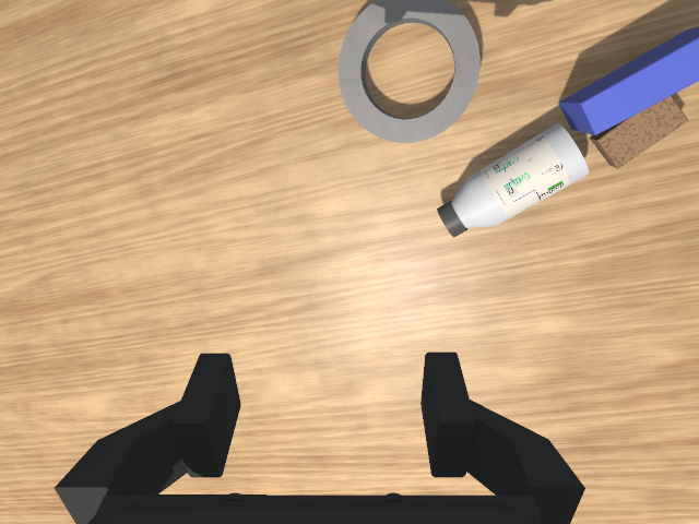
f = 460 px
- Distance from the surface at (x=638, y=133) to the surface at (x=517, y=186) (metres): 0.100
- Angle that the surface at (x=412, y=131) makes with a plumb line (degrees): 90
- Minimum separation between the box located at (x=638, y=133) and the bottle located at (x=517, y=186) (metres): 0.018
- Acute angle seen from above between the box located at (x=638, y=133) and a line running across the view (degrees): 41
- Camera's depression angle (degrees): 68
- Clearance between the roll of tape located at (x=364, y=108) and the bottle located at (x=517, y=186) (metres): 0.044
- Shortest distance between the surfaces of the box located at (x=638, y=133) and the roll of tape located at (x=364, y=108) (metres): 0.103
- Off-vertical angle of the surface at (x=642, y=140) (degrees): 90
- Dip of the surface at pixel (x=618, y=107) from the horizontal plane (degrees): 0
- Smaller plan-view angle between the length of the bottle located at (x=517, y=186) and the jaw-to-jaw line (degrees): 34
